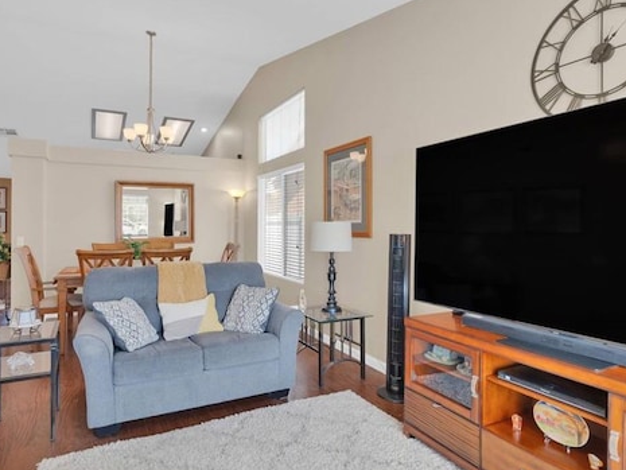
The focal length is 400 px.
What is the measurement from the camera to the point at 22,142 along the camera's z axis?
5.05m

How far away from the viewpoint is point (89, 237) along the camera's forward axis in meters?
5.80

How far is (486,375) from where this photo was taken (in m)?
1.98

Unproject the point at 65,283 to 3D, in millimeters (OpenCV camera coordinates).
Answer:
(-2422, 474, 3725)

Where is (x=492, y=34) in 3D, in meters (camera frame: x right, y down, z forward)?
(1.13, -1.27, 2.60)

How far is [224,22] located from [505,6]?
8.14ft

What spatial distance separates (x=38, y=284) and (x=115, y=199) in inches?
85.3

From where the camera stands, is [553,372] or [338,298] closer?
[553,372]

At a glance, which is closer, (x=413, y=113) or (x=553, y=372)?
(x=553, y=372)

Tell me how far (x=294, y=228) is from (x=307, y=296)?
94 cm

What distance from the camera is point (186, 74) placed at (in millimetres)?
5324

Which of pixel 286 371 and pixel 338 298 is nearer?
pixel 286 371

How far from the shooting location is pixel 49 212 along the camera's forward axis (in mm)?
5483

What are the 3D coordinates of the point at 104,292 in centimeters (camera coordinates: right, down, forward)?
(-154, 43, 284)

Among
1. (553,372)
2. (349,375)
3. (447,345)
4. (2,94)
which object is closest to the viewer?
(553,372)

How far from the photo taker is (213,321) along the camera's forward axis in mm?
3091

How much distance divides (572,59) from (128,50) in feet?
14.3

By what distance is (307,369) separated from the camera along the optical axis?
357 cm

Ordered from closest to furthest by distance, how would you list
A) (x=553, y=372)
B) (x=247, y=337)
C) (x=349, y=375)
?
(x=553, y=372)
(x=247, y=337)
(x=349, y=375)

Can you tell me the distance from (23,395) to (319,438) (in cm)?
224

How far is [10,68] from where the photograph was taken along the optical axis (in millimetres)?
4684

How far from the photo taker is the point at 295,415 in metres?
2.64

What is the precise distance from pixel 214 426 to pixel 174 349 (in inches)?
21.7
